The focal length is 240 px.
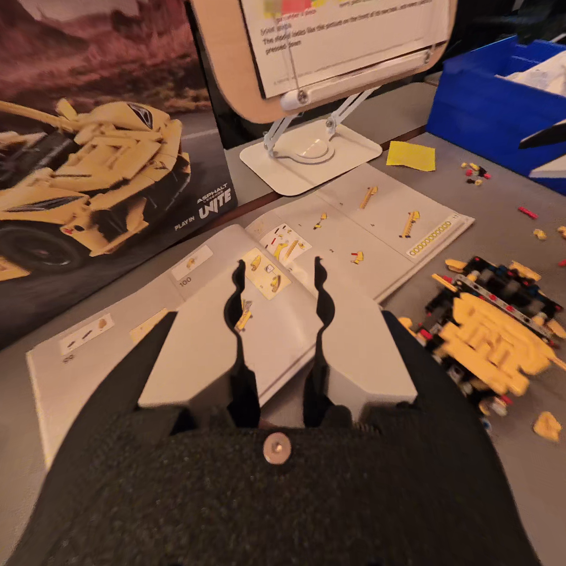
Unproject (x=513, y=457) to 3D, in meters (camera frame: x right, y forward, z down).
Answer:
(0.184, 0.190, 0.139)

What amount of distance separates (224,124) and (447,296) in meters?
2.083

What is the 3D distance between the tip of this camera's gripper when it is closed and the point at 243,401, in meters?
0.133

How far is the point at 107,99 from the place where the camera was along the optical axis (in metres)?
0.197

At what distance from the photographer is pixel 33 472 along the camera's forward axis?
0.194 m

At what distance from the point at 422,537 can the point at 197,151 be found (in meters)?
0.325

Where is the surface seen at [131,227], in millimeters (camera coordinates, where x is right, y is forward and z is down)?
(-171, 268, -63)

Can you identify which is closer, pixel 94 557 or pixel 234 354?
pixel 94 557

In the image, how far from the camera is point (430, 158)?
412mm

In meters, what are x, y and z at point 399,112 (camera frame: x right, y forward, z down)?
(0.250, 0.508, -0.365)

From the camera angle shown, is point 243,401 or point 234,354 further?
point 243,401

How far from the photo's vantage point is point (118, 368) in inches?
2.77

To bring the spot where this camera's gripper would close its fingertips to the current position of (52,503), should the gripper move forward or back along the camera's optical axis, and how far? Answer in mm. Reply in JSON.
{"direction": "back", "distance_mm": 107}

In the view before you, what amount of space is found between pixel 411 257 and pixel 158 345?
0.994ft

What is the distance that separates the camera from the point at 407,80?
3.421 ft

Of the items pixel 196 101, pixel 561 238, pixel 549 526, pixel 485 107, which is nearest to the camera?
pixel 549 526

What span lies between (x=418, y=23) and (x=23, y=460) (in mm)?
609

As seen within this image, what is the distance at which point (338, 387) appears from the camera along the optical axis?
0.228 feet

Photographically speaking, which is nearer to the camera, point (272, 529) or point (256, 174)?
point (272, 529)

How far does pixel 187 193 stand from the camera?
0.292 m

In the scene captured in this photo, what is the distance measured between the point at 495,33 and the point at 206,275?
1225mm

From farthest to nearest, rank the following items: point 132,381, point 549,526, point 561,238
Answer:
point 561,238 > point 549,526 > point 132,381

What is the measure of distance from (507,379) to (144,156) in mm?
358

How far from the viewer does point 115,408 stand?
0.060 m

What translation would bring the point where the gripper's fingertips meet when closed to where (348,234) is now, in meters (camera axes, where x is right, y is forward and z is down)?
(0.088, 0.167, -0.050)

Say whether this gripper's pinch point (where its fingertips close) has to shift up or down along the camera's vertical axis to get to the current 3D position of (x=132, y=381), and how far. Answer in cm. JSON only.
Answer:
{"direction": "down", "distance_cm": 4.2}

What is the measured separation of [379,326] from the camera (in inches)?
3.39
